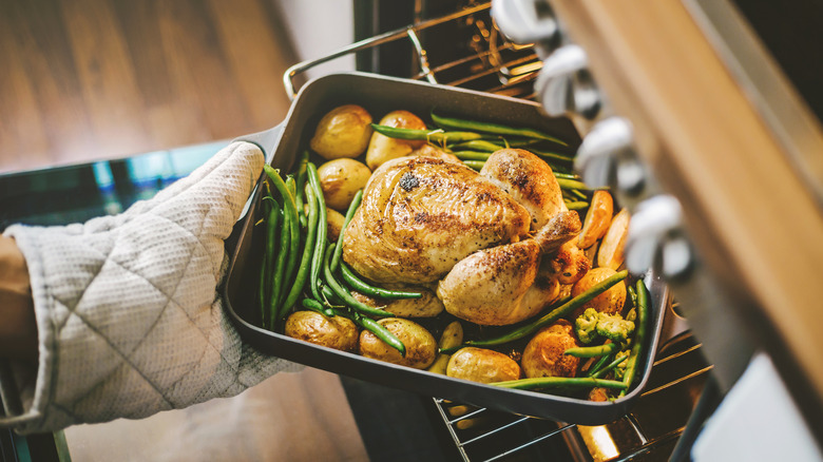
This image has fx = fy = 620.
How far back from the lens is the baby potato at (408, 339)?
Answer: 0.485 metres
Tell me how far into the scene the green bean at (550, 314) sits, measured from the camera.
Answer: 0.497 metres
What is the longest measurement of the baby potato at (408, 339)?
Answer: 0.060 metres
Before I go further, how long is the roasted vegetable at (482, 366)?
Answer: 0.054 metres
